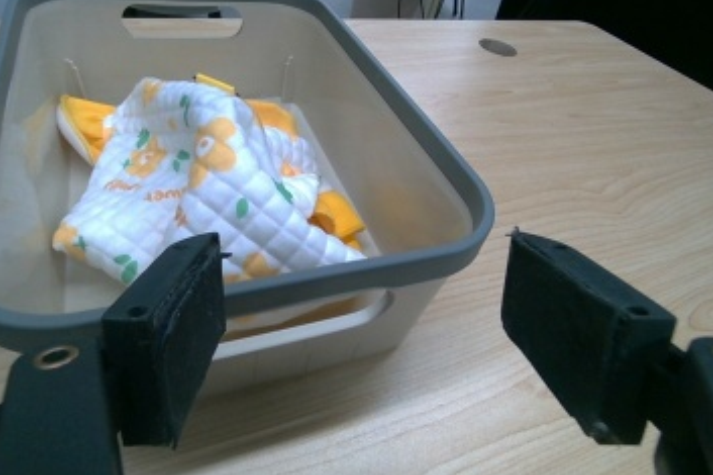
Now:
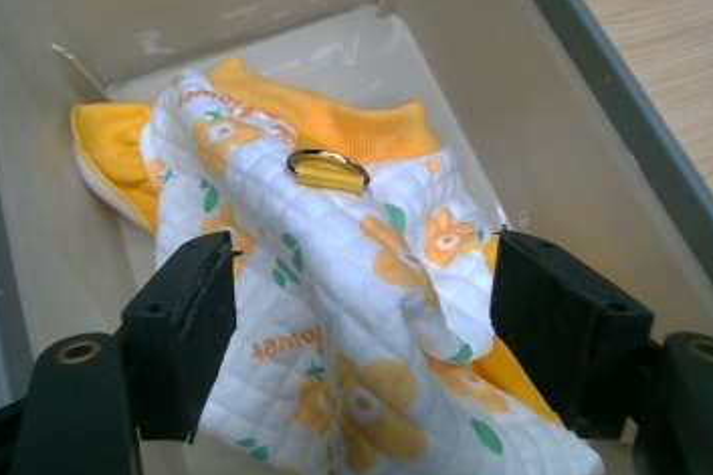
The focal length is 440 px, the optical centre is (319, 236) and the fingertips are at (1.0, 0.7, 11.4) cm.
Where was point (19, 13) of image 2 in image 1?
[55, 30]
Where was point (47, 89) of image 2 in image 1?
[53, 82]
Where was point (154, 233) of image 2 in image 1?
[95, 162]
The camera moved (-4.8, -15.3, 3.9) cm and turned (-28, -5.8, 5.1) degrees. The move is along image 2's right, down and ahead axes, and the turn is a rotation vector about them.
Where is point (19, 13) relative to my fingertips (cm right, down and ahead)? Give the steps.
In image 1: (55, 30)
Lens distortion: small
Without the rotation = (55, 30) rotated by (28, 5.8, -5.1) degrees = (-24, -273)
Parallax in y = -273 - 13 = -286 px
Pixels from centre = -273 - 236 = -509 px
Depth = (focal length · move down - pixels from centre · move ahead) / parallax = (440 · (-15.3) - (-509) · 3.9) / (-286) = (-6732 - (-1985.1)) / (-286) = -4746.9 / (-286) = 16.6 cm
Right of the camera ≈ -11.5 cm
Down from the camera ≈ -8.5 cm
Offset = (right, down, depth) - fingertips = (-11.5, -8.5, 16.6) - (1.0, 0.7, 11.4) = (-12.5, -9.2, 5.2) cm
Is that point where the fingertips would close? no
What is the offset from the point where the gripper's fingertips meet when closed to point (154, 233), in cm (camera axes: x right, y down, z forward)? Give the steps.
In image 1: (95, 162)
Lens distortion: small
Without the rotation = (95, 162) rotated by (28, 5.8, -5.1) degrees = (90, -65)
Parallax in y = -65 - 233 = -298 px
Pixels from centre = -65 - 236 = -301 px
Depth = (focal length · move down - pixels from centre · move ahead) / parallax = (440 · (-15.3) - (-301) · 3.9) / (-298) = (-6732 - (-1173.9)) / (-298) = -5558.1 / (-298) = 18.7 cm
Right of the camera = (x - centre x) · depth / focal length = (154 - 319) · 18.7 / 440 = -7.0 cm
Down from the camera = (y - centre y) · depth / focal length = (233 - 236) · 18.7 / 440 = -0.1 cm
Offset = (right, down, depth) - fingertips = (-7.0, -0.1, 18.7) - (1.0, 0.7, 11.4) = (-8.0, -0.8, 7.3) cm
Is that point where the fingertips would close? no
